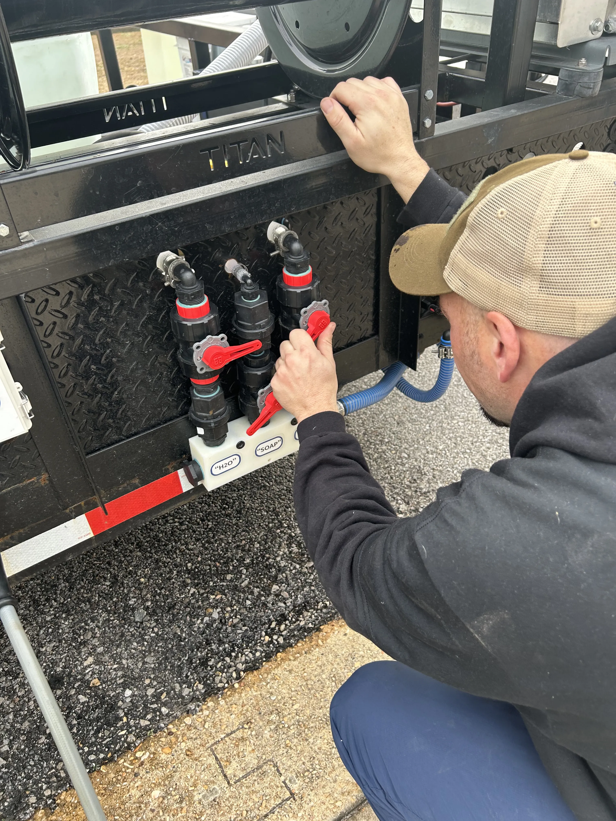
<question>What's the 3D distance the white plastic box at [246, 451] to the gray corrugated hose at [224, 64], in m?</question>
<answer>1.25</answer>
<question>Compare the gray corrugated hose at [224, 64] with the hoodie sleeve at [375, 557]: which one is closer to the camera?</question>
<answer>hoodie sleeve</answer>
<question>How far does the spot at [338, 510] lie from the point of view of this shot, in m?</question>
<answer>1.26</answer>
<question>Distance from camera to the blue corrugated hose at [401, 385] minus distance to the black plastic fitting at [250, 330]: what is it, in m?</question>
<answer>0.48</answer>
